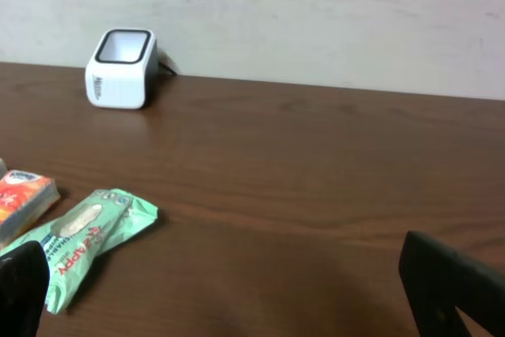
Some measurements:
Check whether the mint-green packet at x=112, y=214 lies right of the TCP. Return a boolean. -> False
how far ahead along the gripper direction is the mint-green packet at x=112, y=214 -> Approximately 6.6in.
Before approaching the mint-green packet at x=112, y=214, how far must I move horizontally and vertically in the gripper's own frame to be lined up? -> 3.5in to the left, 4.1in down.
